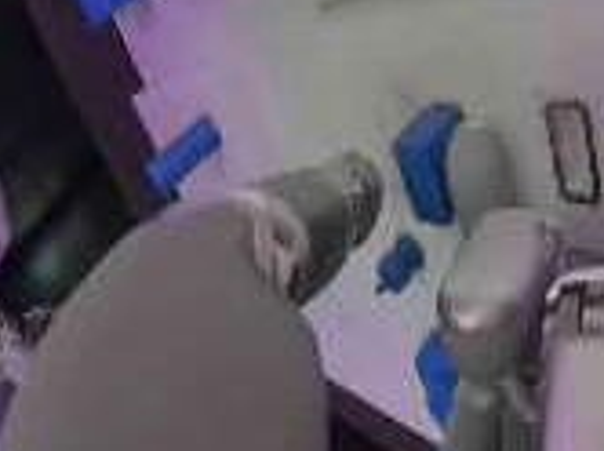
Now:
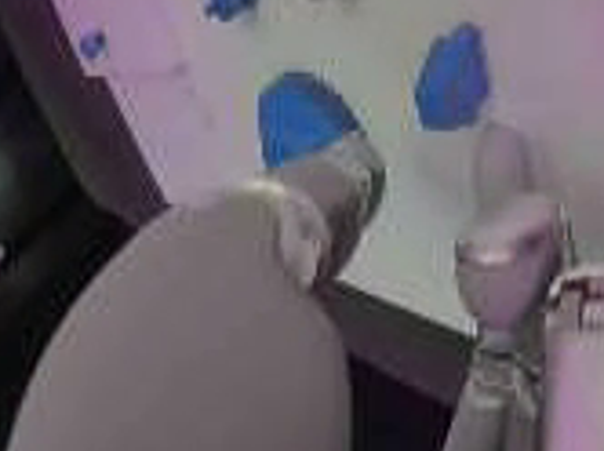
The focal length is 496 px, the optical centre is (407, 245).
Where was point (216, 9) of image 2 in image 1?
[388, 285]
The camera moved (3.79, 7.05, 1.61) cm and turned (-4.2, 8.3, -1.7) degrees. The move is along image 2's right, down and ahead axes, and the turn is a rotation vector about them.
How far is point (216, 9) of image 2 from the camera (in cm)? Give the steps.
Match in image 1: (388, 285)
Lens distortion: too large to triangulate
Estimated depth ~ 17.5 cm
